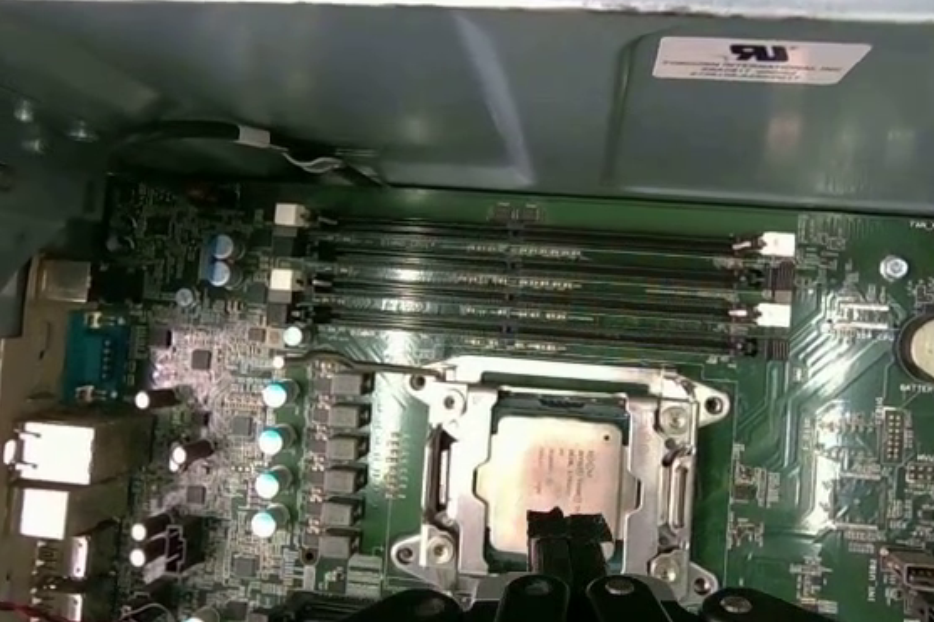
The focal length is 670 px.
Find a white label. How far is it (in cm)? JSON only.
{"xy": [684, 57], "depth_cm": 10.4}
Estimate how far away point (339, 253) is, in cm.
21.7
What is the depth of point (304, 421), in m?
0.218
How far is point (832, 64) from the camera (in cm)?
10.2
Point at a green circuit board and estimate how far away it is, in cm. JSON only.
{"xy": [840, 460], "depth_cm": 20.3}
